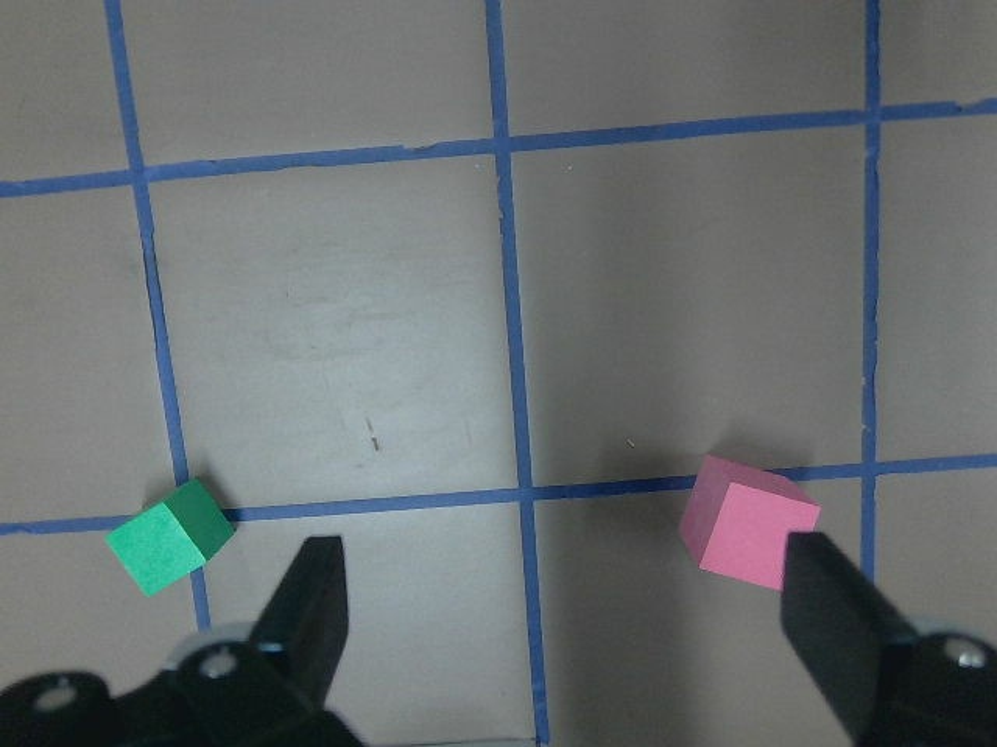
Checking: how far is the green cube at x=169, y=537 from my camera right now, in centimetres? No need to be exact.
I'd say 46cm.
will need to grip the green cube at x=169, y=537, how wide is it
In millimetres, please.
It measures about 49mm.
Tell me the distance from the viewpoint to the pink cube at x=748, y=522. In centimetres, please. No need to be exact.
Approximately 45cm.
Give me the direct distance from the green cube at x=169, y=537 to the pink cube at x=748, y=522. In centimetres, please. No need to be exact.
It's about 36cm.
